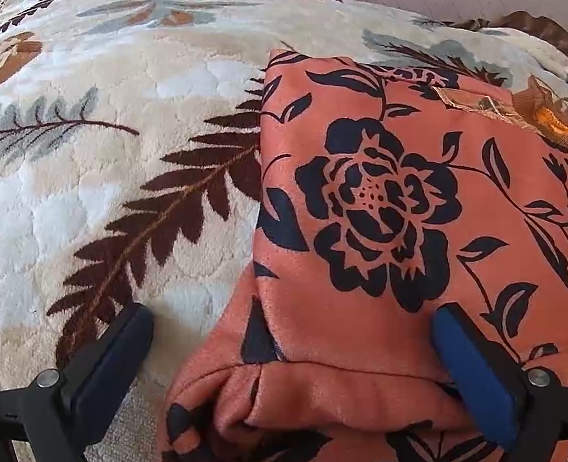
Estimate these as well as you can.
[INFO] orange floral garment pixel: (429, 251)
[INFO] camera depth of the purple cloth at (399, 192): No purple cloth in this image
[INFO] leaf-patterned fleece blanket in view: YES
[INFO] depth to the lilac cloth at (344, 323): Not in this picture
